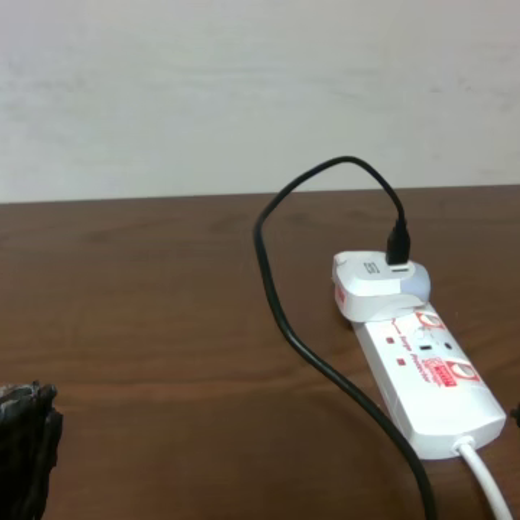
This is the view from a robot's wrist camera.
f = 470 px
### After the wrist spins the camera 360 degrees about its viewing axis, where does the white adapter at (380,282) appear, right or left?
right

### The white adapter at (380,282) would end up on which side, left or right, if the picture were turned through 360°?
right

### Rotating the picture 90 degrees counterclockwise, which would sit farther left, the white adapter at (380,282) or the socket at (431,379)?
the white adapter

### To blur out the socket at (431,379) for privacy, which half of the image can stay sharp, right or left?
left

